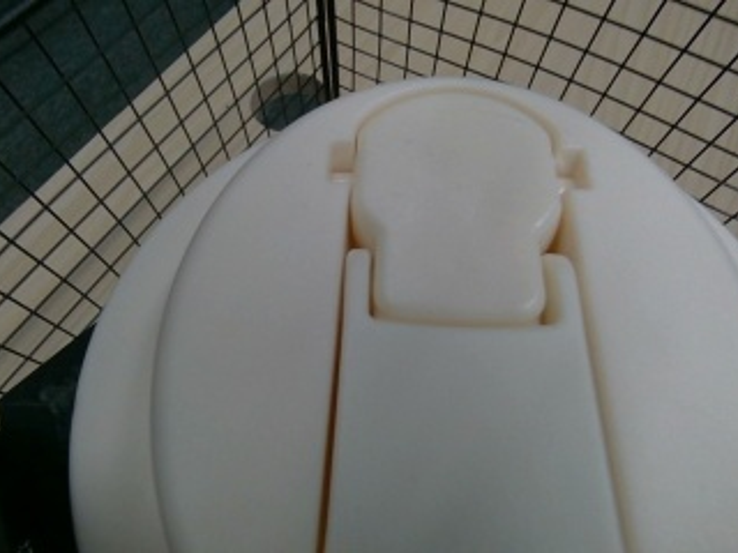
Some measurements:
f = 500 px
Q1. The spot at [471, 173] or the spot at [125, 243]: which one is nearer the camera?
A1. the spot at [471, 173]

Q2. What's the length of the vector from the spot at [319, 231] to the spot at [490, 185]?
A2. ~2.5 centimetres

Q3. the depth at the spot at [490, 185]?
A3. ~7.1 centimetres

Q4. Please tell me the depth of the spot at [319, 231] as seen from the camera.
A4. ~6.9 centimetres

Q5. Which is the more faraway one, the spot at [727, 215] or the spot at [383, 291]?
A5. the spot at [727, 215]

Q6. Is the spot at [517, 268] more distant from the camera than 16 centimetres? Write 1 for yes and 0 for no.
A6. 0

